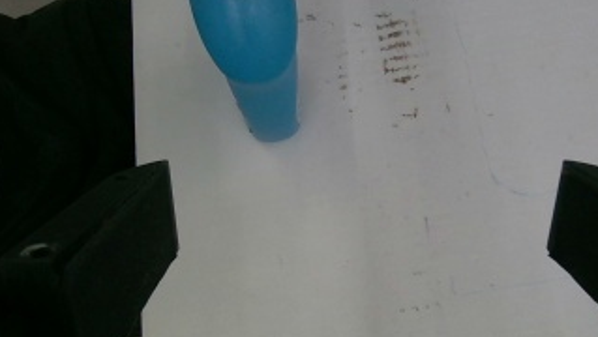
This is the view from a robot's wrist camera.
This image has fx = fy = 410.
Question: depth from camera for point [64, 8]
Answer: Approx. 466 millimeters.

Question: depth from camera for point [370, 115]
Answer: Approx. 357 millimeters.

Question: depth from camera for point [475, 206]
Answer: Approx. 340 millimeters.

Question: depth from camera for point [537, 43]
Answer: Approx. 365 millimeters.

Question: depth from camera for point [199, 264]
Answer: Approx. 337 millimeters.

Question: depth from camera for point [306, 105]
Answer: Approx. 359 millimeters.

